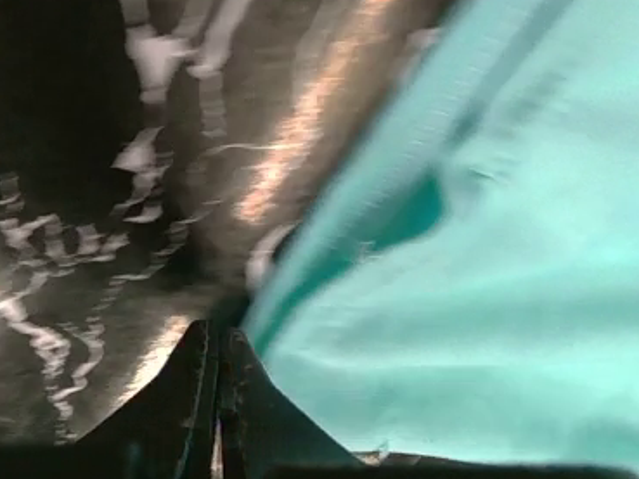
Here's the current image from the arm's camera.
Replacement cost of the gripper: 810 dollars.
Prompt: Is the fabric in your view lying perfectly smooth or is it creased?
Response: Creased

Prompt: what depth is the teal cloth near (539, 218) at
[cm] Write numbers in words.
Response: seventeen centimetres

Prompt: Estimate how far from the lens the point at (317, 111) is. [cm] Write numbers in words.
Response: fourteen centimetres

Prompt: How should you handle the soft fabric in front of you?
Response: Pinch it gently by an edge or fold and lift it slowly so it doesn't snag.

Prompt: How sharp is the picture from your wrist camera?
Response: Blurry

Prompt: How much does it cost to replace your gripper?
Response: Replacing the gripper costs 810 dollars.

